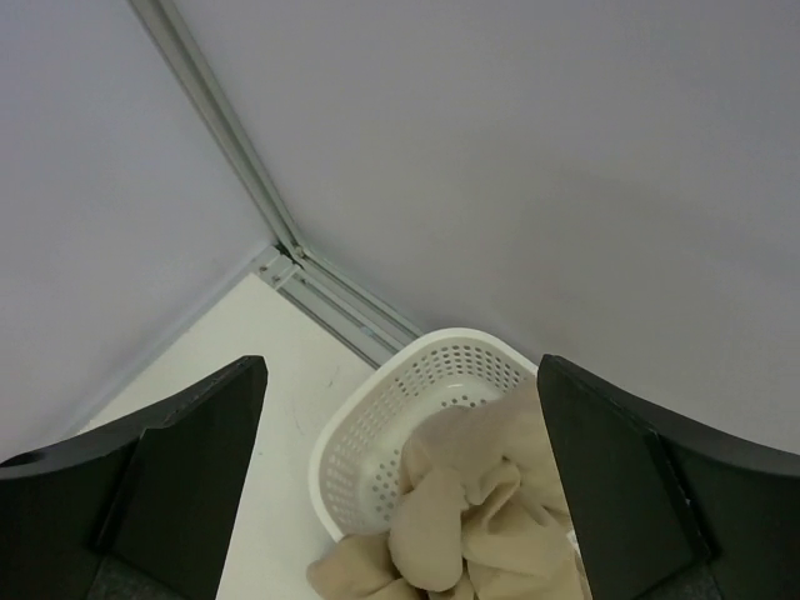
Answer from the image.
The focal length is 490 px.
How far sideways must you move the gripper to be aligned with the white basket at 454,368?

2.2 inches right or so.

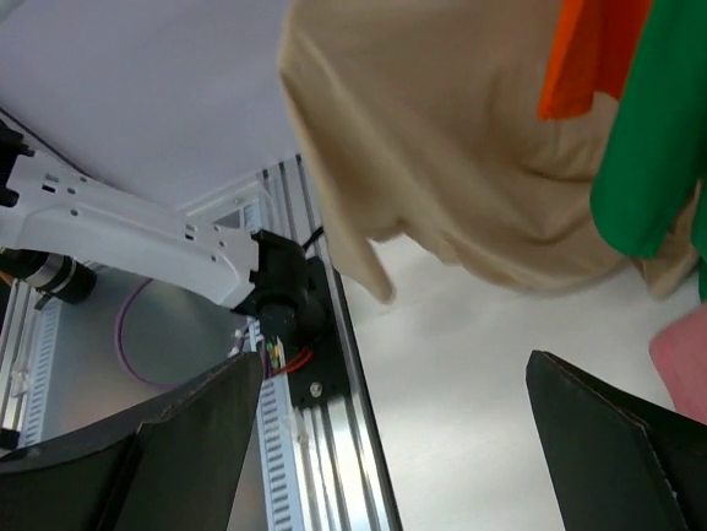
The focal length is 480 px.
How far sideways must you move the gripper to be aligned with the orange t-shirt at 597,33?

5.0 inches right or so.

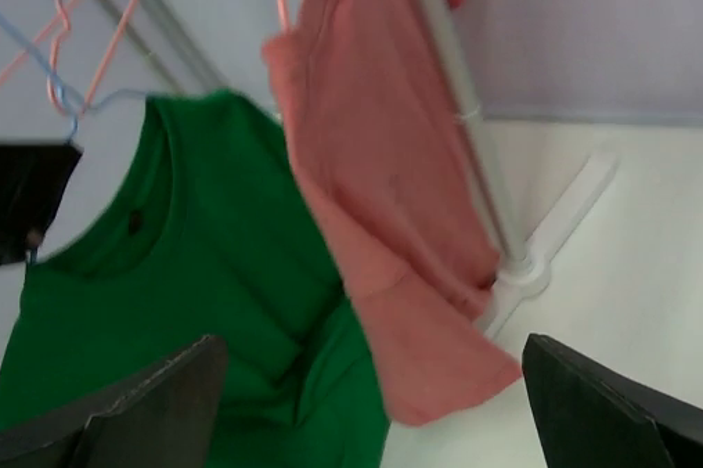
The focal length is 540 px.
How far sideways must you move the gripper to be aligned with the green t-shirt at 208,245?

6.1 inches left or so.

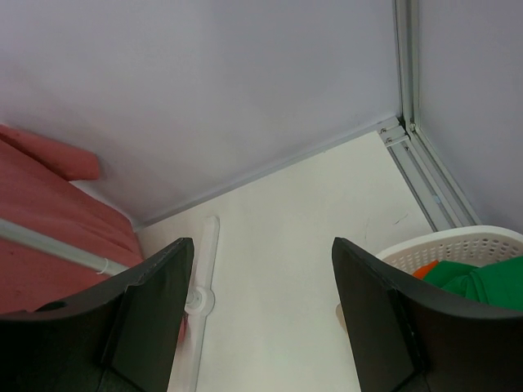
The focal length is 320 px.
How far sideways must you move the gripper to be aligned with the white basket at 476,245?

12.1 inches right or so.

